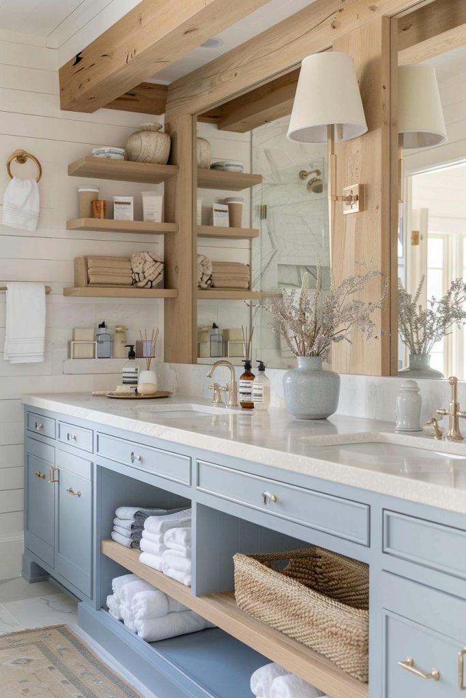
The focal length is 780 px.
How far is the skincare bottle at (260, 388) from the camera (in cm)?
295.5
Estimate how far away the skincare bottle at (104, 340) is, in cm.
395.9
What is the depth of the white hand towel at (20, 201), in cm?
373.8
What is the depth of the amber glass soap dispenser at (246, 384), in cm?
299.4
